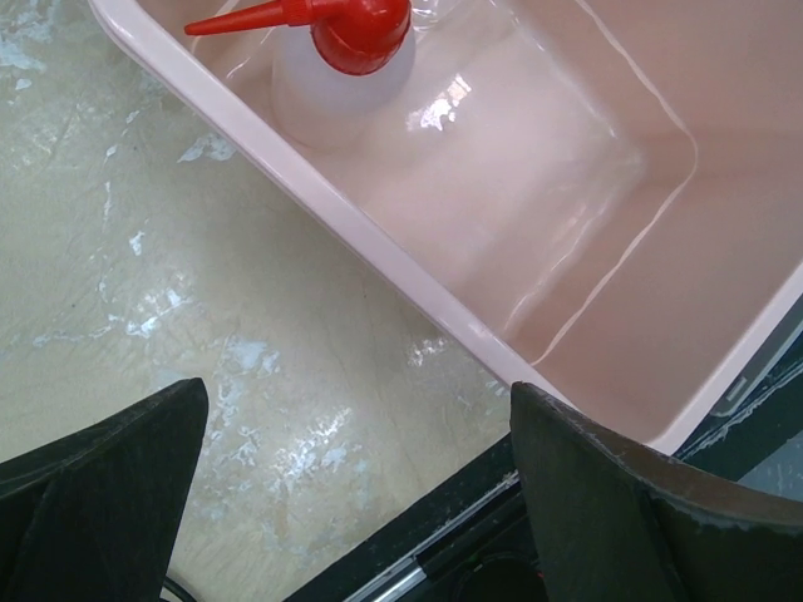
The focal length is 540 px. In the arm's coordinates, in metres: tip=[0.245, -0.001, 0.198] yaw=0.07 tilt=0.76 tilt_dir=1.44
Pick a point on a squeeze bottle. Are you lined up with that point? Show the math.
Squeeze bottle: at (344, 57)
Going straight down, the gripper lands at: (312, 313)
Error right in the picture: about 0.004 m
Error up in the picture: about 0.108 m
Picture right, in the arm's axes = (cos(yaw), sin(yaw)) = (cos(0.07), sin(0.07)) = (0.998, 0.070)
Picture up, in the arm's axes = (-sin(yaw), cos(yaw)) = (-0.070, 0.998)
Move = error right * picture right + error up * picture up = 0.004 * (0.998, 0.070) + 0.108 * (-0.070, 0.998) = (-0.004, 0.108) m
Goal = tip + move = (0.245, -0.001) + (-0.004, 0.108) = (0.241, 0.107) m
Length of the move = sqrt((-0.004)^2 + 0.108^2) = 0.108 m
Lined up (within 0.02 m)? 0.108 >= 0.02, so no
